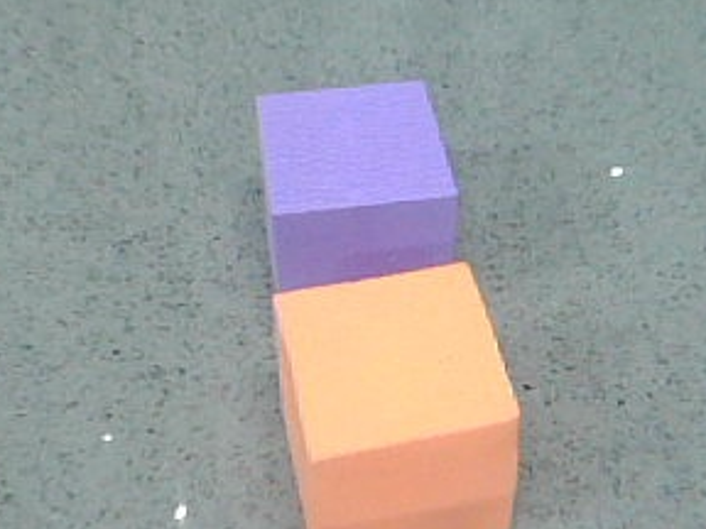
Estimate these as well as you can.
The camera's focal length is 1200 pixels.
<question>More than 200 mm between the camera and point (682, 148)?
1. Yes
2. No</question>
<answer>1</answer>
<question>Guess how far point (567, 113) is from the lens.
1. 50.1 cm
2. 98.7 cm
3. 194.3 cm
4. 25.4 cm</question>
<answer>1</answer>
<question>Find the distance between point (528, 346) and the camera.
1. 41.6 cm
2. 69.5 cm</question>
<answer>1</answer>
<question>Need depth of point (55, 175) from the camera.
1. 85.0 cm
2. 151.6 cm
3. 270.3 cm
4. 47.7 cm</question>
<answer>4</answer>
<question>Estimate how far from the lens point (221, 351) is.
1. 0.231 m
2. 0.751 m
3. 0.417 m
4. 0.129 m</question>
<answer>3</answer>
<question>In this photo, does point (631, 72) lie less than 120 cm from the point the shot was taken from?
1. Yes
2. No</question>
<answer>1</answer>
